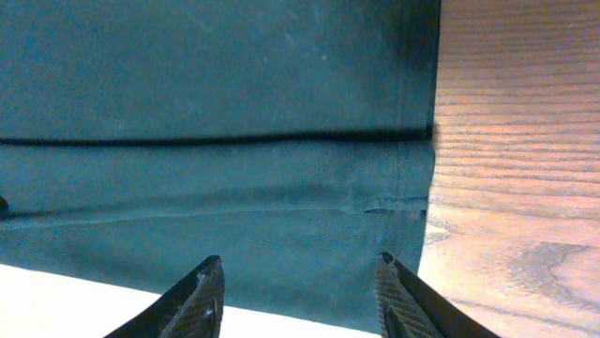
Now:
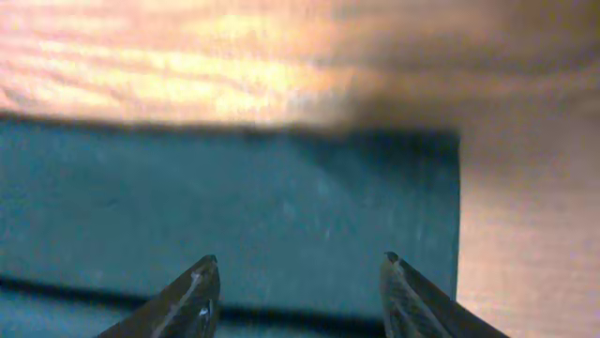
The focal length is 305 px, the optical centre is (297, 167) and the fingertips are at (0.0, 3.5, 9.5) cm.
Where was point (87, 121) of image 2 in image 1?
out of view
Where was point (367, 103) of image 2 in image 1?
out of view
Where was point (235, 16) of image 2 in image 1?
out of view
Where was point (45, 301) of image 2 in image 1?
[76, 152]
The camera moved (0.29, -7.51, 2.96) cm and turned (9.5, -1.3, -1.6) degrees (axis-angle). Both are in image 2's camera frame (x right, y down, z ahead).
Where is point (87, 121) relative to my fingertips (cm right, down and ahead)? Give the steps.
In image 1: out of view, so can't triangulate
Estimated depth ≈ 19.9 cm
Right of the camera = (x - centre x) · depth / focal length = (87 - 297) · 19.9 / 305 = -13.7 cm
Down from the camera = (y - centre y) · depth / focal length = (121 - 167) · 19.9 / 305 = -3.0 cm
Offset = (right, down, depth) - fingertips = (-13.7, -3.0, 19.9) - (0.0, 3.5, 9.5) = (-13.7, -6.5, 10.4) cm
If I closed now, would that point be between the fingertips? no
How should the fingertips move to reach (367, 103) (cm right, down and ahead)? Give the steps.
In image 1: out of view, so can't triangulate
Estimated depth ≈ 15.8 cm
Right of the camera = (x - centre x) · depth / focal length = (367 - 297) · 15.8 / 305 = 3.6 cm
Down from the camera = (y - centre y) · depth / focal length = (103 - 167) · 15.8 / 305 = -3.3 cm
Offset = (right, down, depth) - fingertips = (3.6, -3.3, 15.8) - (0.0, 3.5, 9.5) = (3.6, -6.8, 6.3) cm
If I closed now, would that point be between the fingertips? no
